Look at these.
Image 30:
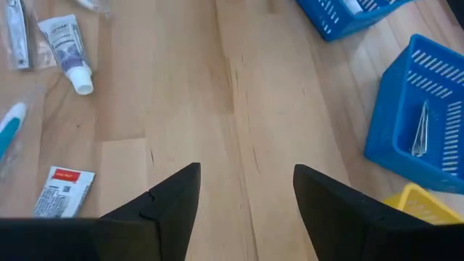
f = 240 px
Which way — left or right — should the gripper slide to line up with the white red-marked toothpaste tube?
left
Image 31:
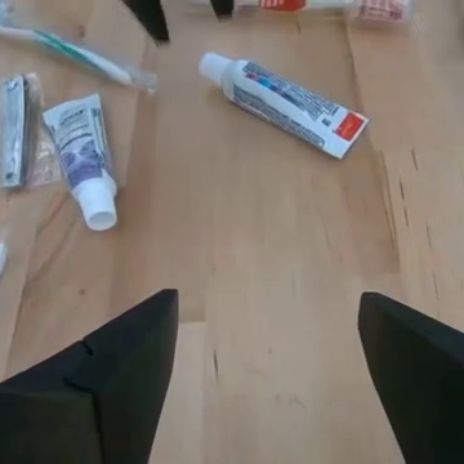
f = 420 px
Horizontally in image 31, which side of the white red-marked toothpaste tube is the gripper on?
left
